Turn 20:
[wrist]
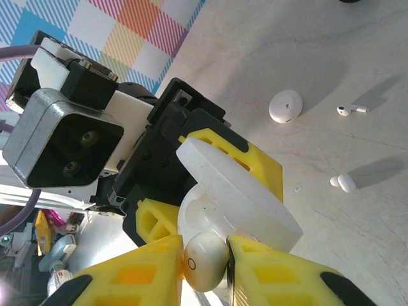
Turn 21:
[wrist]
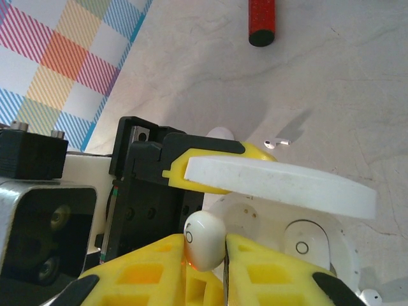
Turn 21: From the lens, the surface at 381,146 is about 25.9cm away.
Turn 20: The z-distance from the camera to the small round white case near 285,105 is 35.4cm.
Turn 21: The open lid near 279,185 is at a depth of 6.3cm.
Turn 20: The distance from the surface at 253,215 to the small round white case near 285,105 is 30.7cm.
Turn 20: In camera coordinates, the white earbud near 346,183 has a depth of 27.5cm.
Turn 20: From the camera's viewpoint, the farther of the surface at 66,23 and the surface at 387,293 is the surface at 66,23.
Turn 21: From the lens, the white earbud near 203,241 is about 8.3cm away.
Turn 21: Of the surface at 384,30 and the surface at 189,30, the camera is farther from the surface at 189,30.
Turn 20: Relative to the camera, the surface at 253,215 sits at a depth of 7.8cm.
